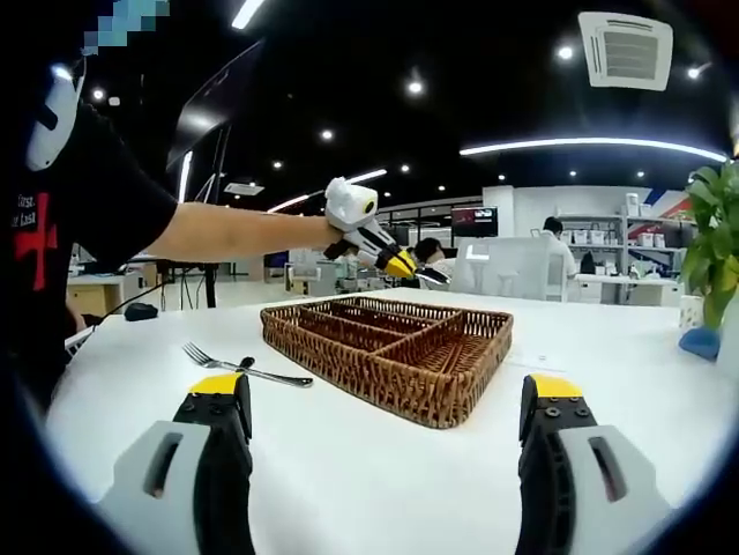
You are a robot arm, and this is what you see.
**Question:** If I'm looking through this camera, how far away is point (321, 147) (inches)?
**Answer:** 143.3 inches

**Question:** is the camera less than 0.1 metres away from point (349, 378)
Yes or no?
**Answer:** no

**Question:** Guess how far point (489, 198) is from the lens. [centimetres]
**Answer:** 469.4 centimetres

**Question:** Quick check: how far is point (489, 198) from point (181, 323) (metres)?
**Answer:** 5.345 metres

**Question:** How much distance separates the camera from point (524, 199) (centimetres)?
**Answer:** 417.3 centimetres

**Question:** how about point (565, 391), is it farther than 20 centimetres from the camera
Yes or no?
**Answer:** no

